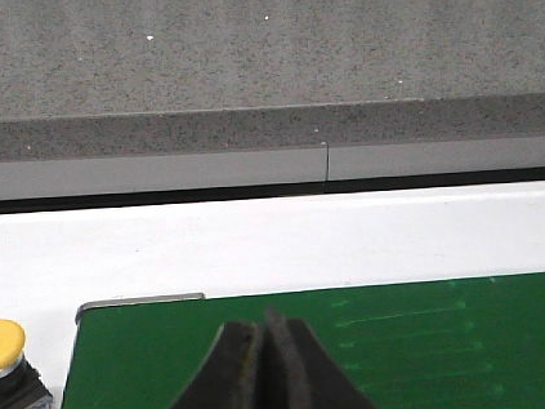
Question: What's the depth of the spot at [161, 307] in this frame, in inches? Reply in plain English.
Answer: 15.3 in from the camera.

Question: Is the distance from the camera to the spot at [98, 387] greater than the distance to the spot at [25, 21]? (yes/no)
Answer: No.

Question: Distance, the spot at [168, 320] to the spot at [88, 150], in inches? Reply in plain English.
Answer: ~8.8 in

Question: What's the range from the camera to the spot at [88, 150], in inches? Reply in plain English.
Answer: It's 21.5 in away.

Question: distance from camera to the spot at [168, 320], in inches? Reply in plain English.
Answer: I'd say 15.0 in.

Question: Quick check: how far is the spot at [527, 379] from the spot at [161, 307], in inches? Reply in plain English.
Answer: Around 8.4 in.

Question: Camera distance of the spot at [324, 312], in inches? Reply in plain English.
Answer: It's about 15.1 in away.

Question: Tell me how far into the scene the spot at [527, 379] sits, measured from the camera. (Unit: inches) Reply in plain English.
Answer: It's 13.5 in away.

